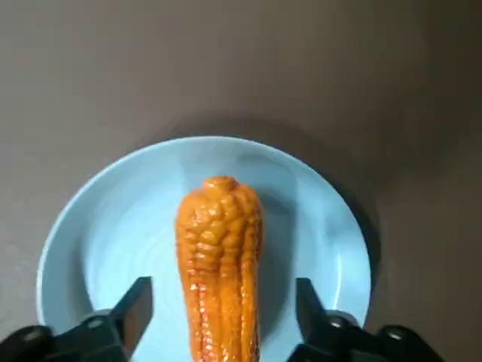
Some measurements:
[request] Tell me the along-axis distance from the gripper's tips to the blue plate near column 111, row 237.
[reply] 1.6 cm
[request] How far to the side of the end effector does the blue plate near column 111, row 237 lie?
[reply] 6.8 cm to the left
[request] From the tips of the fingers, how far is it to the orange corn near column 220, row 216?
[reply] 4.8 cm
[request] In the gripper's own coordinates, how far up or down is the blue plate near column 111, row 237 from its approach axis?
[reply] 2.0 cm up
